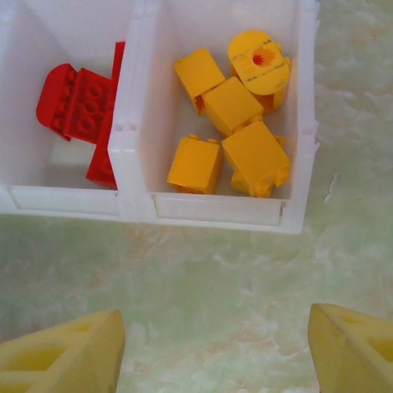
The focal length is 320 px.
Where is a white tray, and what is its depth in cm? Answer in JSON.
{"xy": [215, 209], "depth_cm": 22.7}
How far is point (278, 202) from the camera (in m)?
0.218
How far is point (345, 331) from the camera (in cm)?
7.1
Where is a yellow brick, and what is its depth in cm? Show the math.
Location: (231, 123)
Opposite edges: (210, 120), (250, 94)
Span in the image = √((250 − 210)² + (120 − 94)²) = 48 px
Physical span ≈ 3.8 cm
Distance from the camera = focal length × physical span / span in the image = 320 × 3.8 / 48 = 25.3 cm
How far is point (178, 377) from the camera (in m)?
0.242
